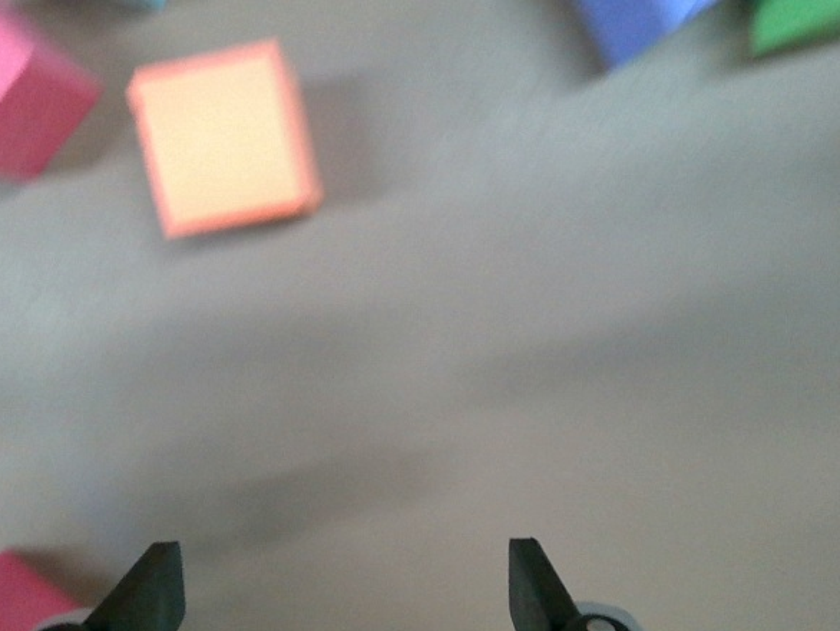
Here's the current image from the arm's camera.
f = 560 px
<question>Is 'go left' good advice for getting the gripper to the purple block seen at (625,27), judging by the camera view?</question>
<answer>no</answer>
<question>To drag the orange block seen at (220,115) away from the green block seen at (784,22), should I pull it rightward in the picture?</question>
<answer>no</answer>
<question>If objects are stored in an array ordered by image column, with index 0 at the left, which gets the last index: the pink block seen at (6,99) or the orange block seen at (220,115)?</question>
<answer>the orange block</answer>
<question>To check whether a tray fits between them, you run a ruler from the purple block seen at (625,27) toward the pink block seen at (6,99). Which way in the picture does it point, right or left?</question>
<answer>left</answer>
